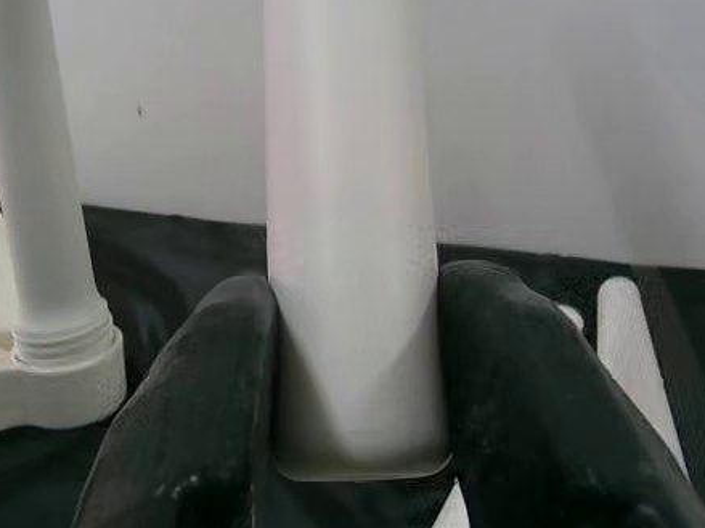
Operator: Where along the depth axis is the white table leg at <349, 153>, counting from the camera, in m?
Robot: Roughly 0.090 m from the viewpoint.
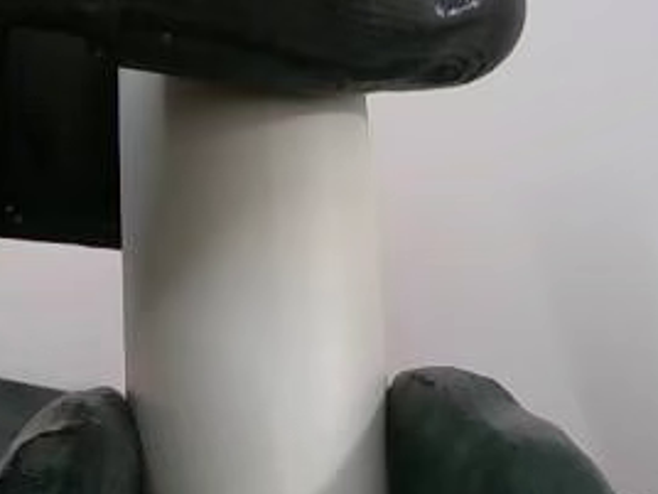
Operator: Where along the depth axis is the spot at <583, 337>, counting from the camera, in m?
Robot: Roughly 0.540 m from the viewpoint.
